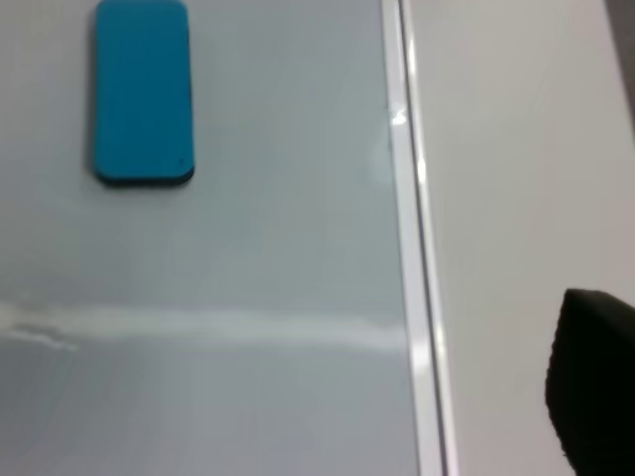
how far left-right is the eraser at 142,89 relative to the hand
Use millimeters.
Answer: Left 46 mm.
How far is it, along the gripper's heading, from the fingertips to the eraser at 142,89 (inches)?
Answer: Approximately 12 in.
